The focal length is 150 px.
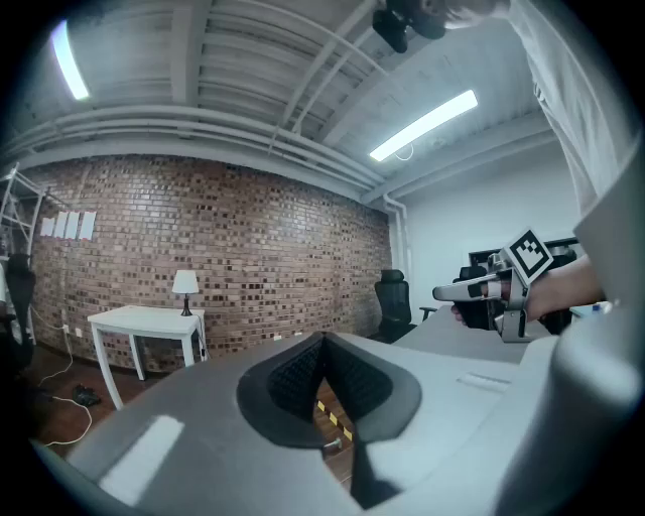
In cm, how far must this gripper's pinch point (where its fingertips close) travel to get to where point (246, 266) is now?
160.3

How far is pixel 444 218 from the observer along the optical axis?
2055 mm

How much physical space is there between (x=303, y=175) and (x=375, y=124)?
1218 millimetres

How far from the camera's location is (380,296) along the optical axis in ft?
5.787

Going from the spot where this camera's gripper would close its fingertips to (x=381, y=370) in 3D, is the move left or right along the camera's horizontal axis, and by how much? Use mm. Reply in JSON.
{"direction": "right", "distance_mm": 17}

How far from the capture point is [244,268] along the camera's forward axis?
4.839ft

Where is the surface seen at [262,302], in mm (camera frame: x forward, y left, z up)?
(1534, 658, -483)

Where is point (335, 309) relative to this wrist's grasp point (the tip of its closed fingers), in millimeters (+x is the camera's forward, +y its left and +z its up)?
(1926, -151, -667)

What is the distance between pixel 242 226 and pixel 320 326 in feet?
5.058

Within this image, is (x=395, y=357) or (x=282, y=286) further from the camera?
(x=282, y=286)

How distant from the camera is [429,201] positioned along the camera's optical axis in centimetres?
225.4

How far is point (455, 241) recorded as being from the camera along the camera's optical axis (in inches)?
75.73

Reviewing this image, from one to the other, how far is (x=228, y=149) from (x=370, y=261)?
265.7 cm

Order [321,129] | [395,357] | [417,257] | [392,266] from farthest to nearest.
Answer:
[392,266], [417,257], [321,129], [395,357]

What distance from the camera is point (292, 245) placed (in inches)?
71.19

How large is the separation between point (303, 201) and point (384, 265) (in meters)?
1.873

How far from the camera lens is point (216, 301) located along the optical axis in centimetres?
128.0

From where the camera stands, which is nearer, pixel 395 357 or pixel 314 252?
pixel 395 357

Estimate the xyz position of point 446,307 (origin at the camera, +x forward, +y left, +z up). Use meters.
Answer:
(1.140, -1.140, -0.461)

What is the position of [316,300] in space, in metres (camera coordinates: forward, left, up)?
(1.901, 0.086, -0.549)

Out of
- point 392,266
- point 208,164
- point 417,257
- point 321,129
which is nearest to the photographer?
point 208,164

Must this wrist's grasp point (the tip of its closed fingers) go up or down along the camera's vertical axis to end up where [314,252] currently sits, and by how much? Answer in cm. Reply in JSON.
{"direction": "up", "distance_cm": 12.7}

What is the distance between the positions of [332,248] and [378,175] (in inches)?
54.06

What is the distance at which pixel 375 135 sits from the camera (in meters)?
1.756

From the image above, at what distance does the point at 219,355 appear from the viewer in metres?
1.201

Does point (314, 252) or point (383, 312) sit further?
point (314, 252)

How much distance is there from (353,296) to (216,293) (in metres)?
1.801
